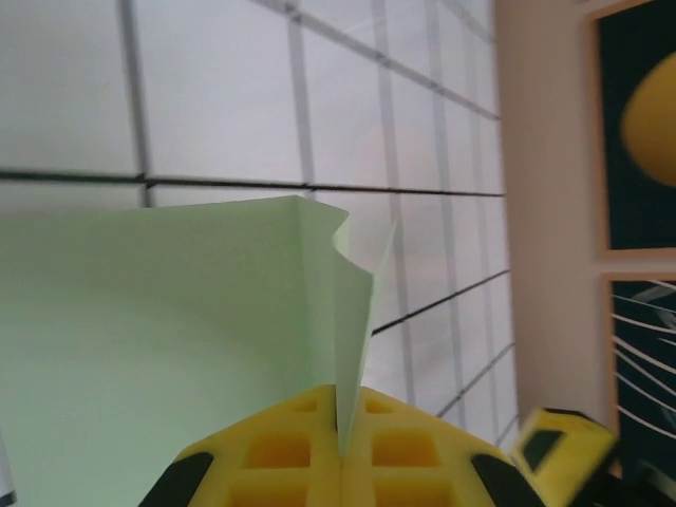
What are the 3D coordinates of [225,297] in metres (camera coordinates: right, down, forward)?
(-0.051, 0.019, 0.193)

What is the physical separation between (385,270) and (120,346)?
0.190 m

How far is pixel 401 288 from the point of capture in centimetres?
32.7

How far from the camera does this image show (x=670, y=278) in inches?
20.86

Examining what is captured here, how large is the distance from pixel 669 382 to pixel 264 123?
0.618 m

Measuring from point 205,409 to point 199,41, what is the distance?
0.165 metres

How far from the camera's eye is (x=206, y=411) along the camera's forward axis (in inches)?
7.27

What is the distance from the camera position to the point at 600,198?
563mm

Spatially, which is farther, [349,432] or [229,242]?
[229,242]

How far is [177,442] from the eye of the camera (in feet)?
0.571

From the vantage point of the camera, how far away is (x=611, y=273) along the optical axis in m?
0.564

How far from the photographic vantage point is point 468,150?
457mm

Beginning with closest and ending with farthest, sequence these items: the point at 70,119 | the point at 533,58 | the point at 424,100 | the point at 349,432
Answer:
the point at 349,432, the point at 70,119, the point at 424,100, the point at 533,58

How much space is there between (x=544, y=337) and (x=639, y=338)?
116 millimetres

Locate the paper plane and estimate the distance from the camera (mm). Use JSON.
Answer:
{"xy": [160, 350], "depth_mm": 168}

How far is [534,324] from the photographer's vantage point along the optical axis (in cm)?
62.1

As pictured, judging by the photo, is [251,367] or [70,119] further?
[251,367]

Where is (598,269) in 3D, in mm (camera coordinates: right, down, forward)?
(362, 19, 571)
